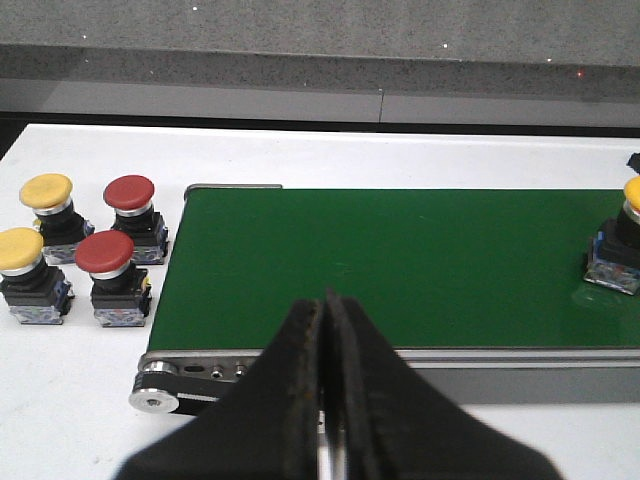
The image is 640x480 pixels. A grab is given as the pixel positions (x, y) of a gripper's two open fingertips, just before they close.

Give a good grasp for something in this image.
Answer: [[70, 293], [155, 261]]

